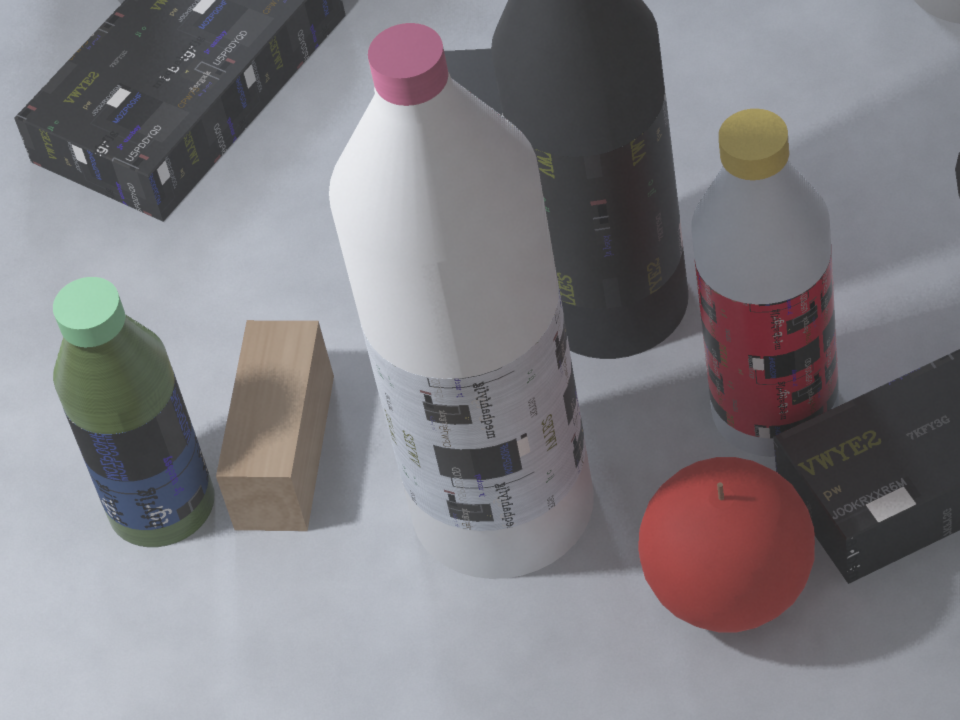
What's the camera depth reading for the bottle at (764, 287)? The depth of the bottle at (764, 287) is 128cm.
Who's closer to the camera, the spot at pixel (367, 156) or the spot at pixel (902, 104)? From the camera's viewpoint, the closer of the spot at pixel (367, 156) and the spot at pixel (902, 104) is the spot at pixel (367, 156).
Checking: how far is the block at (275, 426) from the spot at pixel (462, 593)? Straight-line distance, the block at (275, 426) to the spot at pixel (462, 593): 12cm.
If I'm looking through this camera, how far away is the block at (275, 426)? Along the camera's viewing axis, the block at (275, 426) is 137cm out.
